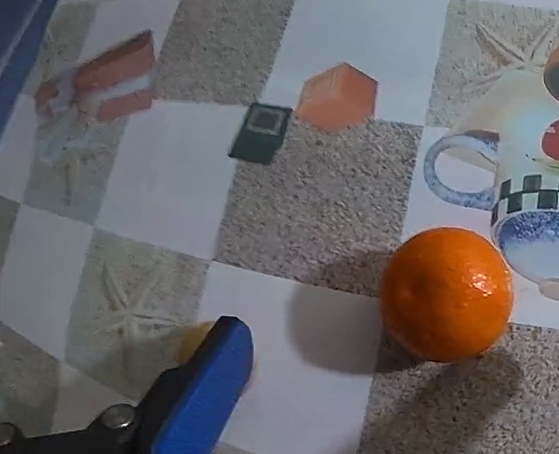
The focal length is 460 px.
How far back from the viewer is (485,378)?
12.5cm

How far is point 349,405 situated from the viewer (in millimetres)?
139

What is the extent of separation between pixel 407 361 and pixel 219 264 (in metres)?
0.075

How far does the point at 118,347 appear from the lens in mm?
178

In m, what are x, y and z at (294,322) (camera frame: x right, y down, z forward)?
(0.004, 0.032, 0.153)

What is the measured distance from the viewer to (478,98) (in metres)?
0.148

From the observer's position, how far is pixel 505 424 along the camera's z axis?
11.9 centimetres

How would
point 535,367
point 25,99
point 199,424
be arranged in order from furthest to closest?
1. point 25,99
2. point 535,367
3. point 199,424

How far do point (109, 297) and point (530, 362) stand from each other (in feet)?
0.528

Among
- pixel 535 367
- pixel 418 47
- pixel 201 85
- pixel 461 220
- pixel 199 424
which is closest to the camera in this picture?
pixel 199 424

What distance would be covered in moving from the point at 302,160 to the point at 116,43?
0.139m

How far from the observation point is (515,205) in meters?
0.134

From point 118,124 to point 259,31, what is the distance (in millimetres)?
80

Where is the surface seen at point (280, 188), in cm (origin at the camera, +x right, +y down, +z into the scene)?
(0.0, -1.4, 16.8)

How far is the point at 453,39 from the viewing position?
0.515ft

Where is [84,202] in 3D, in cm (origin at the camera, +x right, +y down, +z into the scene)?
(-9.4, -1.0, 20.6)

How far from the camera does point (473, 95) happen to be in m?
0.149

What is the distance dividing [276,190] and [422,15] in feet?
0.298

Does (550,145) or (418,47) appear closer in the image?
(550,145)

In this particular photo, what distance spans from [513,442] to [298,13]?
0.185 meters

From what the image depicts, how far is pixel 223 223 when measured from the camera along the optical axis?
0.568ft

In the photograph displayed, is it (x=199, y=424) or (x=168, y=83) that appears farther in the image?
(x=168, y=83)

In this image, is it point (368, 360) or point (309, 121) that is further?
point (309, 121)
